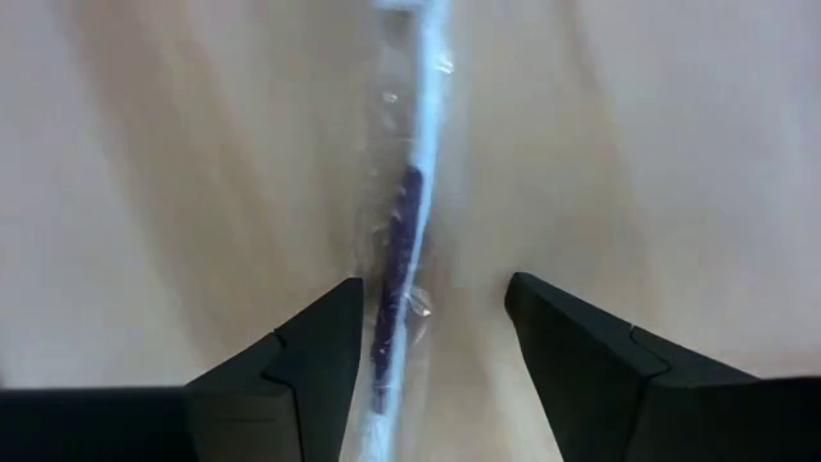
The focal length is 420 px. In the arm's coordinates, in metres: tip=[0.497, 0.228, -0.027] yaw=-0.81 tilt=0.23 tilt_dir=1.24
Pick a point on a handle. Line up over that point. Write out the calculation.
Handle: pixel (384, 320)
Spot straight below the gripper: (448, 293)
Error right in the image ~ -0.018 m
Error up in the image ~ -0.007 m
Image right, in the arm's axes = (cos(yaw), sin(yaw)) = (cos(-0.81), sin(-0.81)) = (0.689, -0.724)
Image up, in the arm's axes = (-sin(yaw), cos(yaw)) = (0.724, 0.689)
Move = error right * image right + error up * image up = -0.018 * (0.689, -0.724) + (-0.007) * (0.724, 0.689) = (-0.017, 0.008) m
New position = tip + move = (0.497, 0.228) + (-0.017, 0.008) = (0.480, 0.236) m
Length of the move = sqrt((-0.017)**2 + 0.008**2) = 0.019 m
Lined up already (within 0.02 m)? 0.019 < 0.02, so yes
